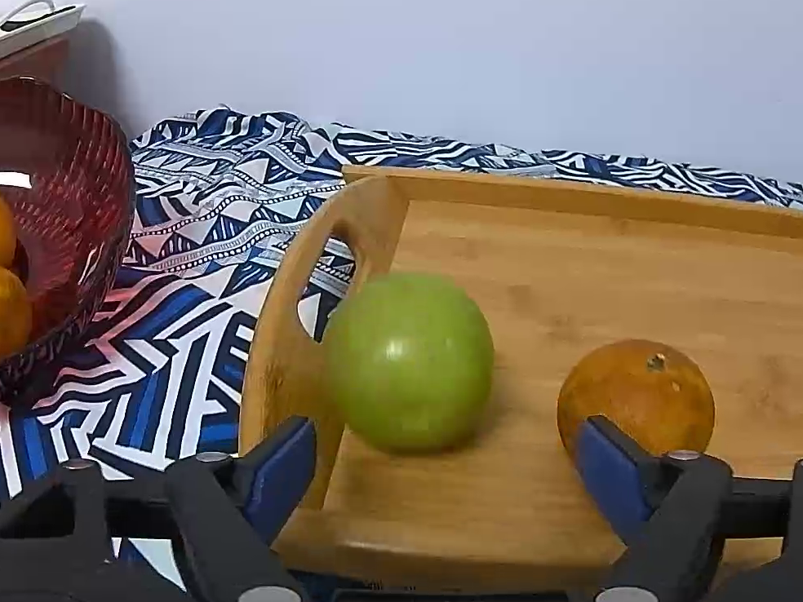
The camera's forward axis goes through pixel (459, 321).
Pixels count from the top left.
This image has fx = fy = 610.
> Please state where the green apple is relative to the camera as three numbers (x, y, z) in centimeters, using axes x right, y down, z forward.
(-1.2, 2.5, 18.0)
